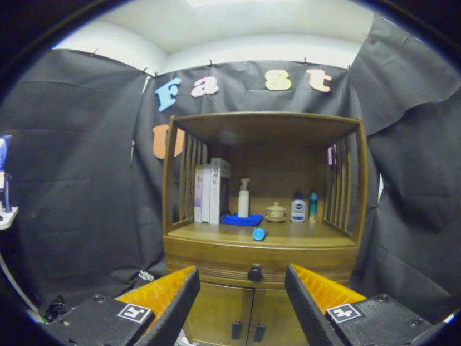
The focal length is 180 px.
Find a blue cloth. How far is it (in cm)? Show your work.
Pixel: (230, 219)
Edge pixels: (221, 219), (261, 220)
Span in the image = √((261 − 221)² + (220 − 219)²) = 40 px
Actual span ≈ 15.0 cm
Distance = focal length × actual span / span in the image = 180 × 15.0 / 40 = 67.5 cm
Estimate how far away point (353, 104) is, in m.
1.052
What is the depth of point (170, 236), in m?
0.465
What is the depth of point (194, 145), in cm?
63.5
